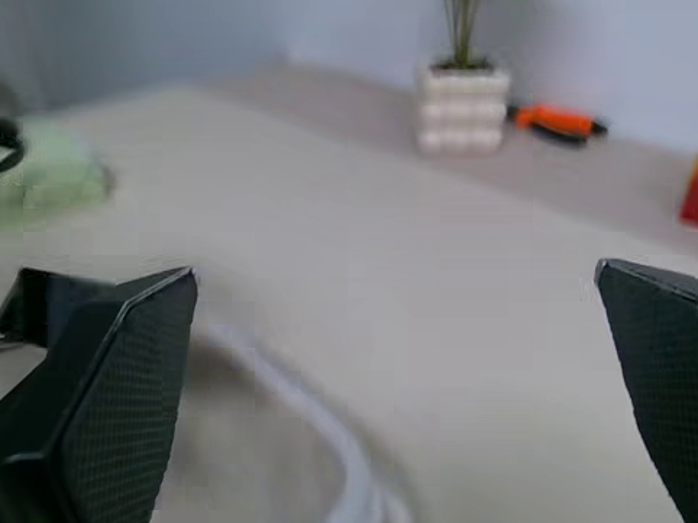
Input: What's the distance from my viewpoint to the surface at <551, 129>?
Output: Measured from the camera, the surface at <551, 129> is 61.1 cm away.
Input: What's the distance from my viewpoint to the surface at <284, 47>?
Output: Measured from the camera, the surface at <284, 47> is 86.4 cm away.
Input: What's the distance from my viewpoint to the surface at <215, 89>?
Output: Measured from the camera, the surface at <215, 89> is 80.9 cm away.
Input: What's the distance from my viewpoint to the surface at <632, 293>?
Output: Measured from the camera, the surface at <632, 293> is 9.0 cm away.
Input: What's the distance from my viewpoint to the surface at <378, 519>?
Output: Measured from the camera, the surface at <378, 519> is 23.0 cm away.
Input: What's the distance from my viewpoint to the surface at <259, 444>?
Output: Measured from the camera, the surface at <259, 444> is 26.2 cm away.
